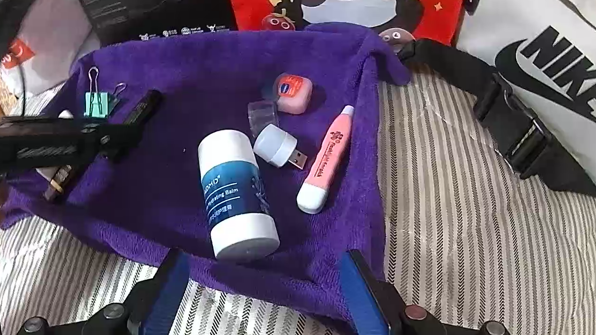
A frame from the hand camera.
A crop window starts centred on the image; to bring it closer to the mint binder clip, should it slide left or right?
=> left
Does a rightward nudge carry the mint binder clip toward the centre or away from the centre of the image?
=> toward the centre
